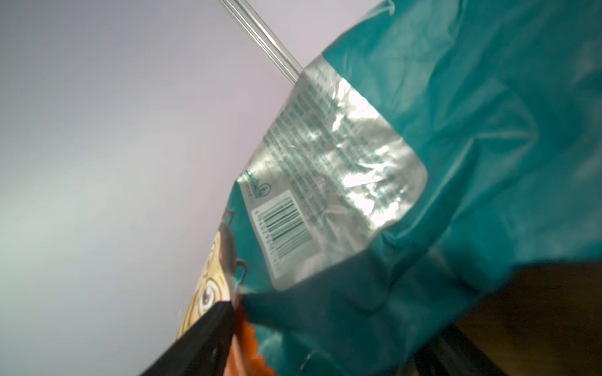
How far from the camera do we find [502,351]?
0.107 metres

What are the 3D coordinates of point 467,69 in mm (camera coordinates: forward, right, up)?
(62, 47, 31)

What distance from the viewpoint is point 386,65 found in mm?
80

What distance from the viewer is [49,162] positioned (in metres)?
0.367

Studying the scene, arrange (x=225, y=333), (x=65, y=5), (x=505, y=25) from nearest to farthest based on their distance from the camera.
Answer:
(x=505, y=25) < (x=225, y=333) < (x=65, y=5)

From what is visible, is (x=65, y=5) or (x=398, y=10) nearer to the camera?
(x=398, y=10)

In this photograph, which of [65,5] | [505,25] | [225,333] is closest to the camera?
[505,25]

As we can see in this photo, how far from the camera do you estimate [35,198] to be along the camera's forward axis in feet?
1.191

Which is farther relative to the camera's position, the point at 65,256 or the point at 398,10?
the point at 65,256

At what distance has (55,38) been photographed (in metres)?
0.357

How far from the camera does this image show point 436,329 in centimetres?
6.3

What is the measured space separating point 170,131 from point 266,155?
1.317 ft

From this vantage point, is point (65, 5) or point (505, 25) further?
point (65, 5)

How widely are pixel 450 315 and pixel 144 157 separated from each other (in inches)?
19.08

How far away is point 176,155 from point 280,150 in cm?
40.0

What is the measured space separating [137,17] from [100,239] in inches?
14.29

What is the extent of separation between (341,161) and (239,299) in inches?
2.36

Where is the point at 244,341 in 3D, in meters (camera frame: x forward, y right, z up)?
(0.077, -0.019, -0.048)

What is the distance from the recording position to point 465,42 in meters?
0.062

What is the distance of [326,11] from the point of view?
39.8cm

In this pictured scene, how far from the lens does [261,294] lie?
0.077m

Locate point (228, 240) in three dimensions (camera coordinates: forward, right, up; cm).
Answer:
(9.7, -3.0, -2.1)

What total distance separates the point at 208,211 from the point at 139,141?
16.7cm
